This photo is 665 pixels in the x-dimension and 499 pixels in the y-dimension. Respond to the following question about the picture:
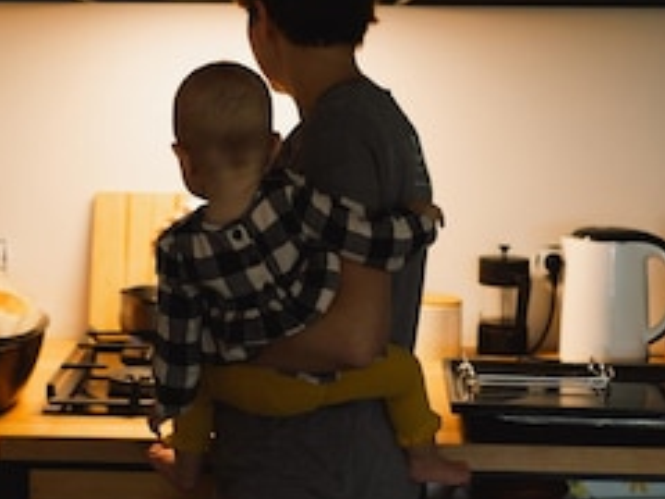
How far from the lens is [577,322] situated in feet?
9.24

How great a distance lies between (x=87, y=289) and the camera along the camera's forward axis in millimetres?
3068

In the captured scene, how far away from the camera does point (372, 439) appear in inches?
79.8

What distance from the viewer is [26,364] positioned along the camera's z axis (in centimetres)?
250

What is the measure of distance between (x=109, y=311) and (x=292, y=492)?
1.15m

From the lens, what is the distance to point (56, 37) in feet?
9.76

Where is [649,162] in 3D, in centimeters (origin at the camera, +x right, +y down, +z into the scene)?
(66, -18, 304)

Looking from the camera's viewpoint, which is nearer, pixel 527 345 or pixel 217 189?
pixel 217 189

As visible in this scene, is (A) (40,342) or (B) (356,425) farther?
(A) (40,342)

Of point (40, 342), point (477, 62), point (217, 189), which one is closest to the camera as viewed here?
point (217, 189)

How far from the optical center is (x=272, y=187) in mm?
1907

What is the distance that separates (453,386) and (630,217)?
733 millimetres

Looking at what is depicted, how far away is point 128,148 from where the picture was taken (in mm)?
3012

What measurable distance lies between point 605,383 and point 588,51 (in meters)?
0.77

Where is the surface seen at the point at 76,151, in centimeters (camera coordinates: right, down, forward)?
(-54, -21, 301)

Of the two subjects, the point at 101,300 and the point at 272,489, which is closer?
the point at 272,489

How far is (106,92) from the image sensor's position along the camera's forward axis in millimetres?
2993

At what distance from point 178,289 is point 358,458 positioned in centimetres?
34

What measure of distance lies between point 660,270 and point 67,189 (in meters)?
1.24

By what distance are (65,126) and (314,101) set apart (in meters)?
1.14

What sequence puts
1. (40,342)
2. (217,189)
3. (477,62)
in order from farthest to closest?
(477,62) > (40,342) > (217,189)

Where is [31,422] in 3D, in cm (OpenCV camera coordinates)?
(-51, 29, 245)

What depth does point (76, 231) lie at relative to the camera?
3038 mm
